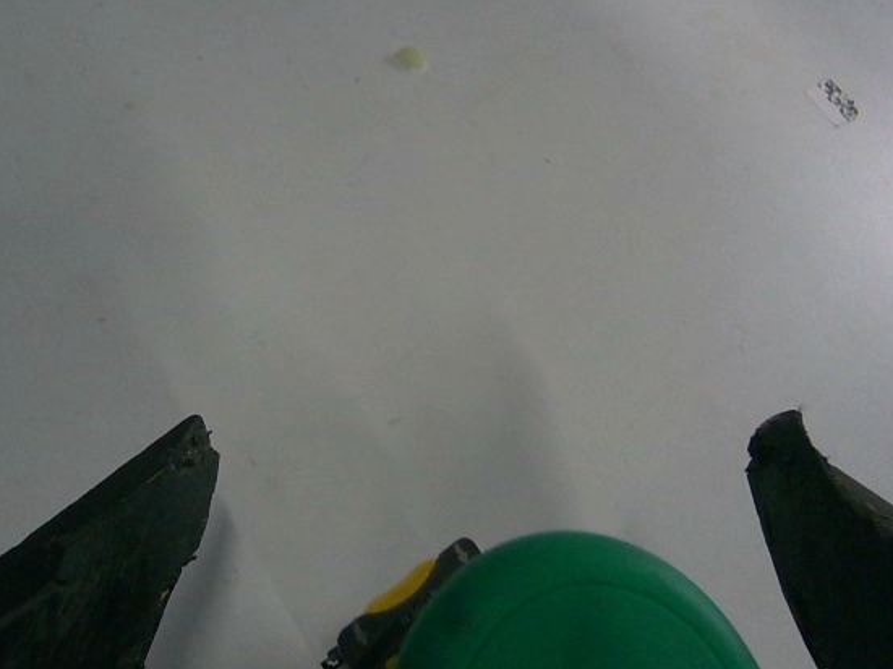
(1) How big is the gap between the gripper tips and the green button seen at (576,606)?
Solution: About 1.4 inches
